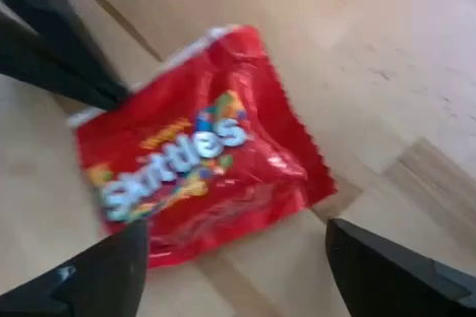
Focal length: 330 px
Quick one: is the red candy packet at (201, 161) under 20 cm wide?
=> yes
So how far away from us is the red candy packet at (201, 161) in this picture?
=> Roughly 0.12 m.
